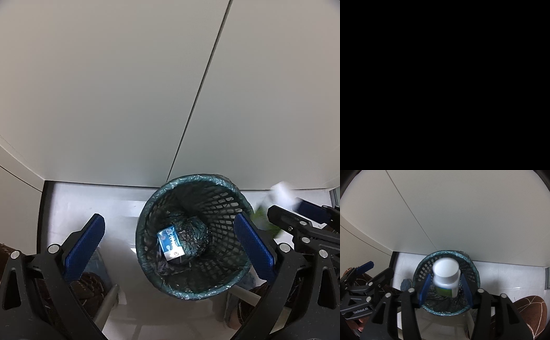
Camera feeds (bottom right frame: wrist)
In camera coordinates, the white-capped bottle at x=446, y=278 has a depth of 8.2 centimetres.
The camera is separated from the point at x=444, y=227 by 20.5 centimetres.
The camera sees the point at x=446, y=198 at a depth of 11.5 centimetres.
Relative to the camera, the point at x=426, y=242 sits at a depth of 32.4 centimetres.
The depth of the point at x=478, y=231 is 19.3 centimetres.
